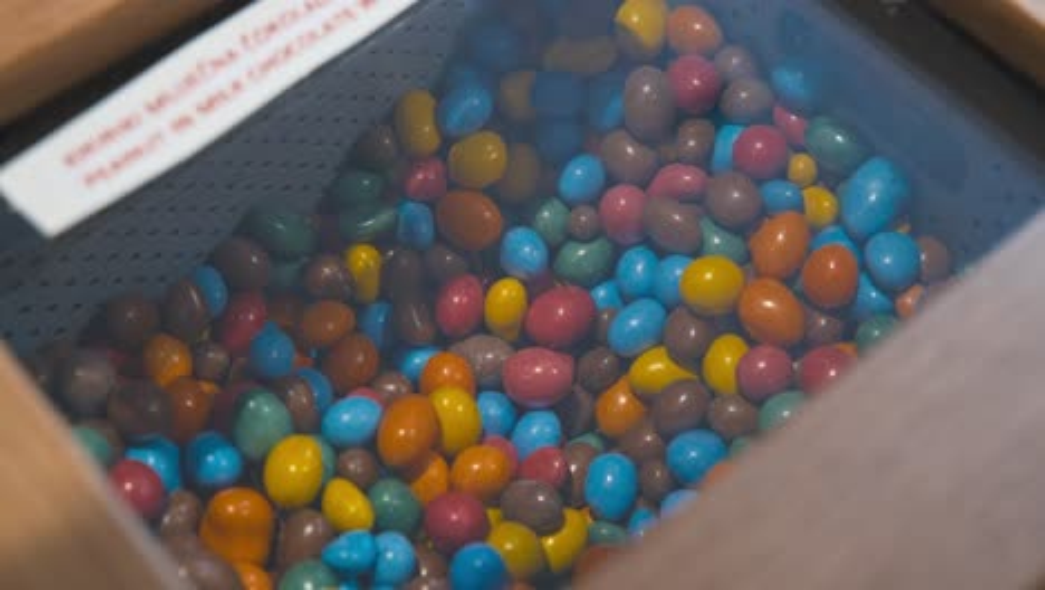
1. What distance is the blue candy at <874, 197> from the camera at?
A. 10.4in B. 6.4in C. 17.0in
C. 17.0in
2. What's the camera depth reading for the orange candy at <237, 526>?
A. 24.6in B. 38.1in C. 15.8in
C. 15.8in
3. How far off is the red candy at <539, 376> from the green candy at <260, 423>?
A. 4.6in B. 2.6in
B. 2.6in
4. Tell me the distance from the camera to the green candy at <260, 423>.
A. 16.1in B. 8.4in C. 30.6in D. 4.4in
A. 16.1in
5. Let me know the depth of the brown candy at <648, 103>.
A. 9.3in B. 5.0in C. 17.3in D. 32.0in
C. 17.3in
